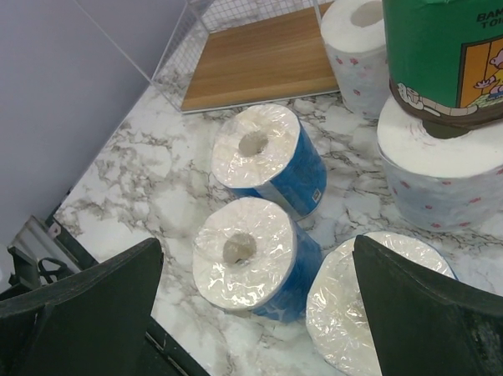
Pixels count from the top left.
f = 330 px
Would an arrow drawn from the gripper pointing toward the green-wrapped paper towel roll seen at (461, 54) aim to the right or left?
Right.
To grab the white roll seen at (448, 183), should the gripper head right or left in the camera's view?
Right.
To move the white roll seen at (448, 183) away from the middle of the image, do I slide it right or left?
Right.
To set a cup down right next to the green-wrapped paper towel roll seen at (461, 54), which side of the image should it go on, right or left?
Right.
